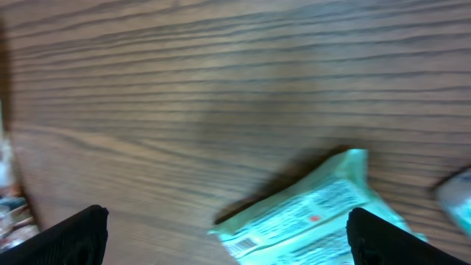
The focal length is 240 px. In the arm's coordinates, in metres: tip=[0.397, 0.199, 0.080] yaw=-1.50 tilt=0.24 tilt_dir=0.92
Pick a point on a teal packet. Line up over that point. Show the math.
Teal packet: pixel (288, 231)
Spot straight below the gripper: (255, 148)
Error right in the picture: about 0.027 m
Error up in the picture: about -0.045 m
Picture right, in the arm's axes = (cos(yaw), sin(yaw)) = (cos(-1.50), sin(-1.50)) = (0.071, -0.997)
Picture up, in the arm's axes = (-sin(yaw), cos(yaw)) = (0.997, 0.071)
Move = error right * picture right + error up * picture up = 0.027 * (0.071, -0.997) + (-0.045) * (0.997, 0.071) = (-0.043, -0.030) m
New position = tip + move = (0.397, 0.199) + (-0.043, -0.030) = (0.354, 0.169) m
Distance to move = sqrt((-0.043)^2 + (-0.030)^2) = 0.052 m
Lined up before moving (within 0.02 m)? 0.052 >= 0.02, so no
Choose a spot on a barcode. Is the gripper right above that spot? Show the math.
Barcode: pixel (244, 245)
Spot straight below the gripper: (255, 148)
Error right in the picture: about -0.003 m
Error up in the picture: about -0.064 m
Picture right, in the arm's axes = (cos(yaw), sin(yaw)) = (cos(-1.50), sin(-1.50)) = (0.071, -0.997)
Picture up, in the arm's axes = (-sin(yaw), cos(yaw)) = (0.997, 0.071)
Move = error right * picture right + error up * picture up = -0.003 * (0.071, -0.997) + (-0.064) * (0.997, 0.071) = (-0.064, -0.002) m
New position = tip + move = (0.397, 0.199) + (-0.064, -0.002) = (0.333, 0.197) m
Distance to move = sqrt((-0.064)^2 + (-0.002)^2) = 0.064 m
Lined up (within 0.02 m)? 0.064 >= 0.02, so no
